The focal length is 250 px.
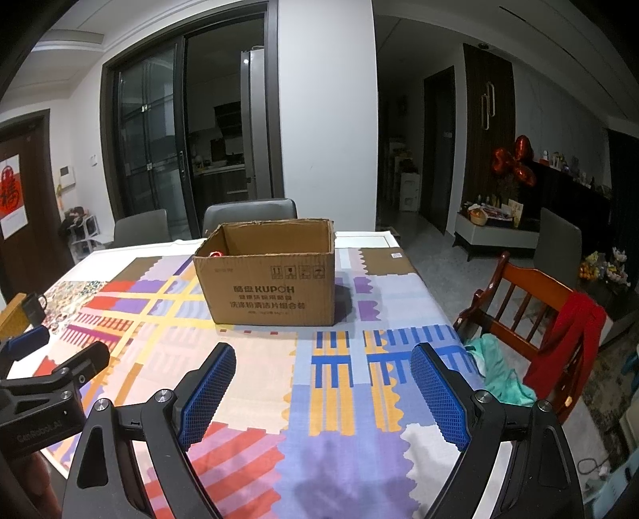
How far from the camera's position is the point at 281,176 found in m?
1.45

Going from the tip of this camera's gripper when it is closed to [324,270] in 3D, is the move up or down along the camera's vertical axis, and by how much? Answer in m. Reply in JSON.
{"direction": "up", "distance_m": 0.043}

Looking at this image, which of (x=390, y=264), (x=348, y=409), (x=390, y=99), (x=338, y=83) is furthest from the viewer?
(x=390, y=99)

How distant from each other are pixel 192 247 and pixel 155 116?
1.43m

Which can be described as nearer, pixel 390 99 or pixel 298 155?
pixel 298 155

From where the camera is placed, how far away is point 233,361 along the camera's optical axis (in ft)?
0.35

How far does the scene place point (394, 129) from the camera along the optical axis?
3.47 metres

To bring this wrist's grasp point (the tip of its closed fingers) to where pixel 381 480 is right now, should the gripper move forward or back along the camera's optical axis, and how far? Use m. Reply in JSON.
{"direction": "forward", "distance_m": 0.072}

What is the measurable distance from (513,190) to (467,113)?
95.7 centimetres

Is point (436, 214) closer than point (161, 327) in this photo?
No

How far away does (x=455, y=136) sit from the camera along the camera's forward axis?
211.2 cm

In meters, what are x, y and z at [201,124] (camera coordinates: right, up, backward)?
(-1.884, 2.327, -2.940)

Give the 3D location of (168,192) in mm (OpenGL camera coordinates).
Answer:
(-1215, 651, -1580)

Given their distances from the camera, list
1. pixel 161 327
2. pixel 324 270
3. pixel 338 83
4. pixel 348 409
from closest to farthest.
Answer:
pixel 348 409
pixel 324 270
pixel 161 327
pixel 338 83

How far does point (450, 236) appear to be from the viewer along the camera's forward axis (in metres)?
2.58

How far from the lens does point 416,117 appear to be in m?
2.96

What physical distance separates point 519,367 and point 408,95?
3884mm

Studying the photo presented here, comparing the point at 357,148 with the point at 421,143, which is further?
the point at 421,143

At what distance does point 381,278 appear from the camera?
57.2cm

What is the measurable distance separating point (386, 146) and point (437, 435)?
4.10m

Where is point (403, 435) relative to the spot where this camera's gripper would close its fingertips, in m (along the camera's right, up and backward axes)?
(0.099, -0.165, -0.121)

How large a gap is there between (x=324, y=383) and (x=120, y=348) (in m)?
0.42

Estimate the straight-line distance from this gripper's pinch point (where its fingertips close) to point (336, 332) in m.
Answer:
0.30

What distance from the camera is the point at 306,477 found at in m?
0.21

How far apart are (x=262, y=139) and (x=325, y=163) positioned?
472 mm

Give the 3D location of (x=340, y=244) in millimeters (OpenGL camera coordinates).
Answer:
(53, 91, -742)

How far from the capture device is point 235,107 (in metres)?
2.84
